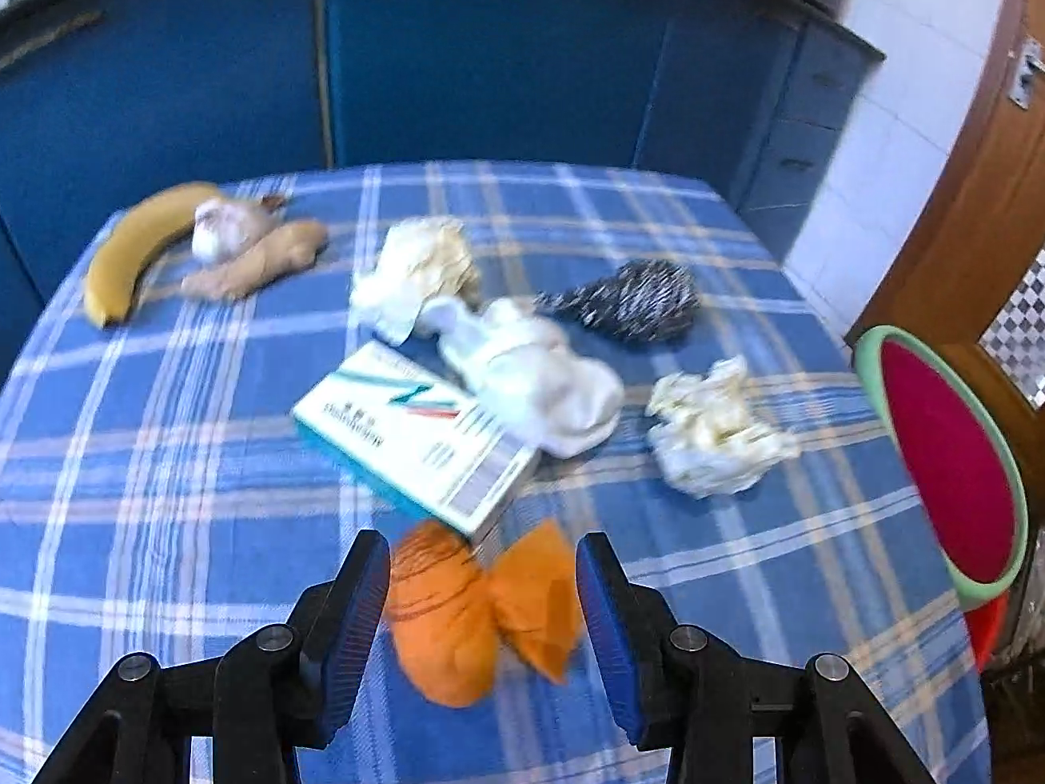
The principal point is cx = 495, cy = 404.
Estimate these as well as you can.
**Express the location of the banana relative to the camera as a 3D vector in meters, with the axes being x right, y up, z forward.**
-0.227, 0.134, 0.266

